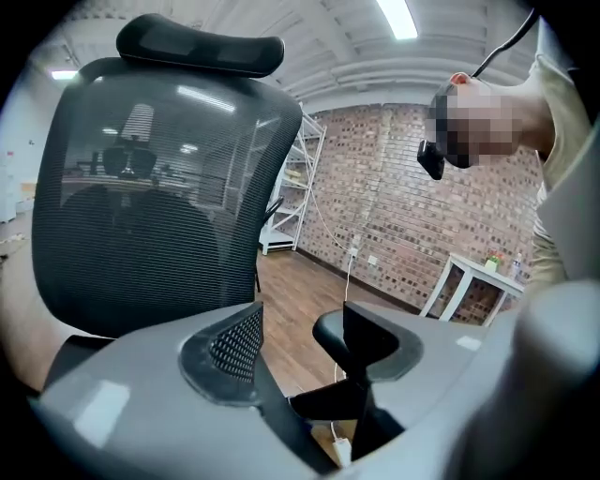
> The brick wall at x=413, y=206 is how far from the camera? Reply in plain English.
It's roughly 1200 mm from the lens.
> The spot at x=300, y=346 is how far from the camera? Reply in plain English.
It's roughly 698 mm from the lens.
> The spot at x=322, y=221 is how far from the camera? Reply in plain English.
It's roughly 1905 mm from the lens.
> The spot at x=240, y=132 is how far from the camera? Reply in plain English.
It's roughly 187 mm from the lens.
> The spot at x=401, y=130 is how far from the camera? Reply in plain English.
It's roughly 1180 mm from the lens.
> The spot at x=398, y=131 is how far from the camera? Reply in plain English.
It's roughly 1204 mm from the lens.
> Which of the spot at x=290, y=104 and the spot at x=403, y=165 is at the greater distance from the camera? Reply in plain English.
That would be the spot at x=403, y=165.
